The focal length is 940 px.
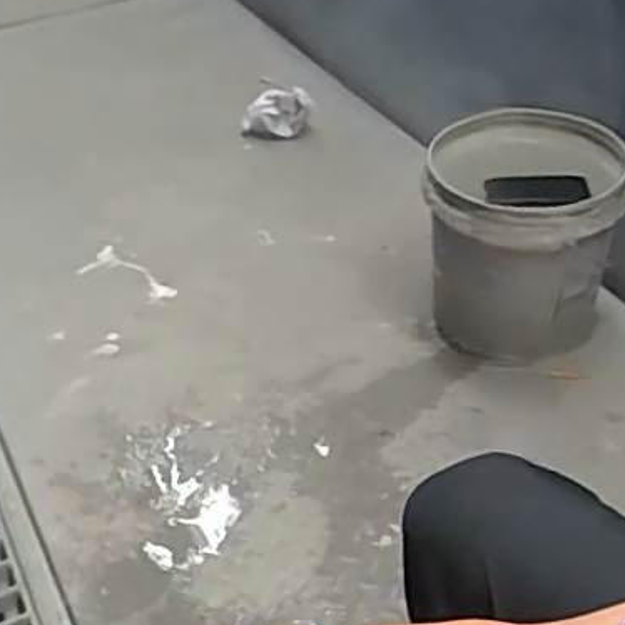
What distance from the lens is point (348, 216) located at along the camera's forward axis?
5.450ft

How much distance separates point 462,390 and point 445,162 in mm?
336

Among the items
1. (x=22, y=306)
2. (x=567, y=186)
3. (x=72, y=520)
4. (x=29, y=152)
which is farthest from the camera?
(x=29, y=152)

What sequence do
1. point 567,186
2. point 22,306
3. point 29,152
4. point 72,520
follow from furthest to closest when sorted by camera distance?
point 29,152 > point 22,306 > point 567,186 > point 72,520

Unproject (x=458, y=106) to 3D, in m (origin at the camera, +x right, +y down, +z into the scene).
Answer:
(0.291, -0.407, 1.909)

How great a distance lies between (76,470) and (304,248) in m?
0.612

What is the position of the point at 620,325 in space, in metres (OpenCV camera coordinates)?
(0.470, 0.019, 1.425)

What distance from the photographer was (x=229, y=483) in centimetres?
120.0

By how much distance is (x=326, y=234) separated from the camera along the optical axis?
166.2cm

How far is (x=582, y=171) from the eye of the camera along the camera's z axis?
132.9 cm

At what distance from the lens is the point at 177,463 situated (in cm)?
123.6

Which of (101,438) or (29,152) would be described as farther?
(29,152)

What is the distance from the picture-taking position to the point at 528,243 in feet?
3.984

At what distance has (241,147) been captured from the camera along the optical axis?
6.339 feet

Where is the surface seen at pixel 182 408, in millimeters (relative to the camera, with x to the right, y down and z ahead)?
(-179, 134, 1296)

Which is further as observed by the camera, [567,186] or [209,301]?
[209,301]

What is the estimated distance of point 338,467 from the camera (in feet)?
3.920

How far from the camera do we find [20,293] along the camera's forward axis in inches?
61.60

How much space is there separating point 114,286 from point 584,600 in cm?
115.9

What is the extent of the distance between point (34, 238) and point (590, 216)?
36.85 inches

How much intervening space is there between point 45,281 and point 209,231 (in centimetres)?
29.4

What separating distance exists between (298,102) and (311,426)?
0.919 meters

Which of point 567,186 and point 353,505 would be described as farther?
point 567,186
